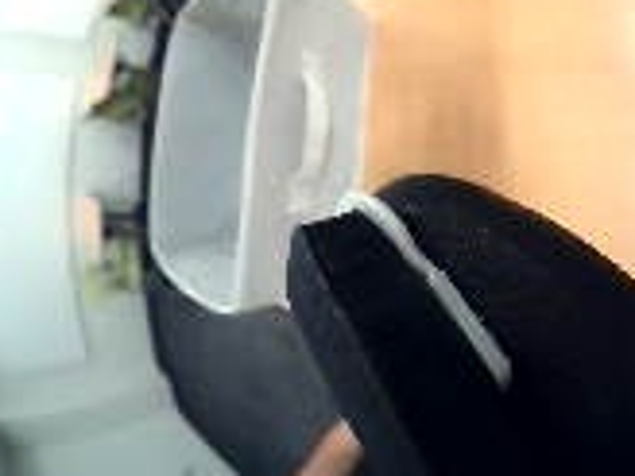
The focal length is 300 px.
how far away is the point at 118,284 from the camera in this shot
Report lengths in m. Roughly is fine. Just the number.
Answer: 2.2
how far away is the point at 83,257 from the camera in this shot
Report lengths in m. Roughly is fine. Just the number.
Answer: 2.1
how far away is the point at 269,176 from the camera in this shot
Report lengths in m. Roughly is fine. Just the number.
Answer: 0.2
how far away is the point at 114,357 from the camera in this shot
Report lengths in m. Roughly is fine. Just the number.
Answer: 2.4
